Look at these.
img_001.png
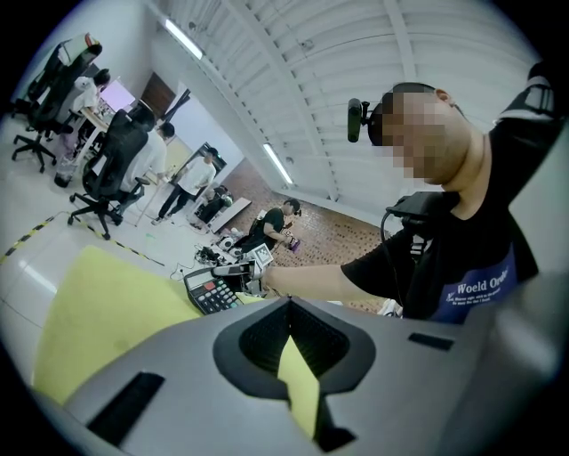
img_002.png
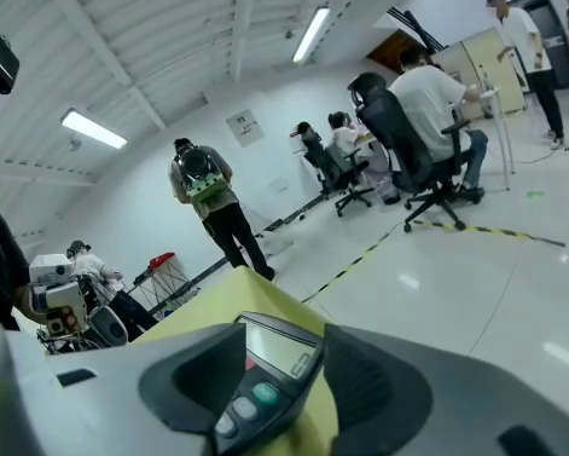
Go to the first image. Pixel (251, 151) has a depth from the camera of 342 cm.
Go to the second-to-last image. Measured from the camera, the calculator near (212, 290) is 30 cm away.
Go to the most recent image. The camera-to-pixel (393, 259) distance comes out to 114 cm.
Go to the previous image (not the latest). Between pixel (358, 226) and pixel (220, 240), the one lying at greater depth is pixel (220, 240).
